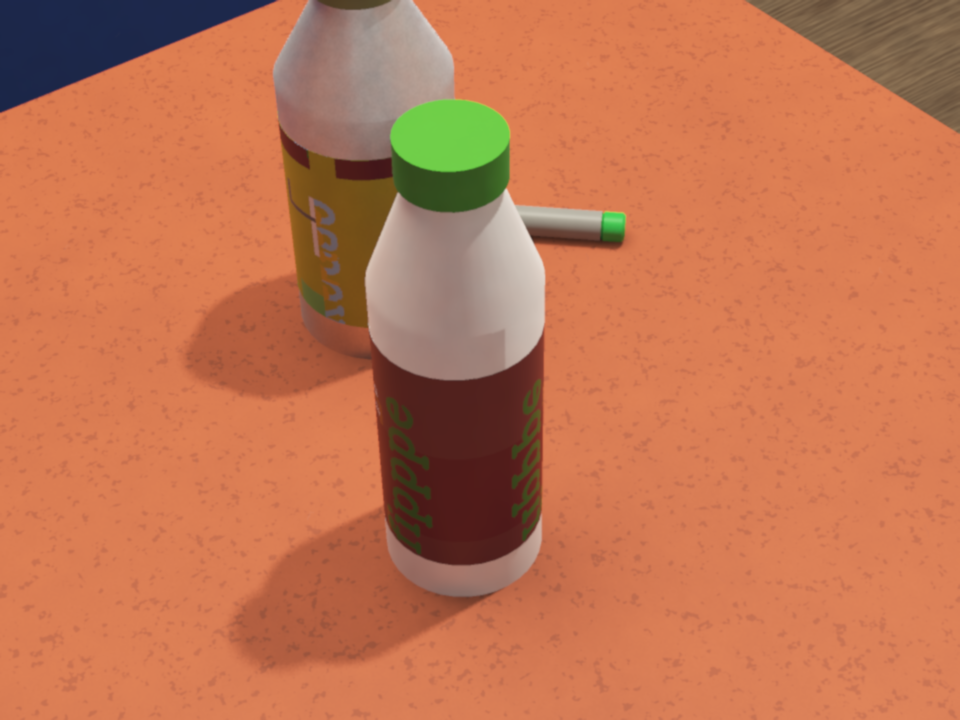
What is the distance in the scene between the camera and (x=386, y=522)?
0.530 m

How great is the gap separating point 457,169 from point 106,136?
309 millimetres

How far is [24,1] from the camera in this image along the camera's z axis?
89.9 centimetres

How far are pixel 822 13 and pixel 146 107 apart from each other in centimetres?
152.0

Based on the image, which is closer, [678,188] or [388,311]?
[388,311]

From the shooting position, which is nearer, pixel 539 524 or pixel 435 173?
pixel 435 173

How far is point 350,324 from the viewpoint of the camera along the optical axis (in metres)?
0.591

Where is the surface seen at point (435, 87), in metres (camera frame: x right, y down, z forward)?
(-0.014, -0.085, 0.539)

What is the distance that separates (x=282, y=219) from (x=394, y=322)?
0.212m

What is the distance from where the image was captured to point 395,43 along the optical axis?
52.7cm

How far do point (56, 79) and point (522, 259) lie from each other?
55.6cm

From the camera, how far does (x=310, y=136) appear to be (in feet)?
1.771

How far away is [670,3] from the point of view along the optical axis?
75.7 centimetres

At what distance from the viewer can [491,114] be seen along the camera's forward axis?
0.441 m

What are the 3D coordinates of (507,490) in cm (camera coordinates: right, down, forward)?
(0.8, 3.7, 49.8)

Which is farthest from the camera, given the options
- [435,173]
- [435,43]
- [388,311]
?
[435,43]

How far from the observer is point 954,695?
49.8 centimetres

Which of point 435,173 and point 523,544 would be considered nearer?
point 435,173

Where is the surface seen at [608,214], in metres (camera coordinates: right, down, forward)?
(0.047, -0.053, 0.638)

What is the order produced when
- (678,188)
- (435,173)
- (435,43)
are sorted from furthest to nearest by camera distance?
(678,188), (435,43), (435,173)

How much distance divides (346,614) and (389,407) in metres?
0.077

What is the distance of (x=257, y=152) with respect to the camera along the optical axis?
68.6 centimetres

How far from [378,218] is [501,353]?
0.373 feet
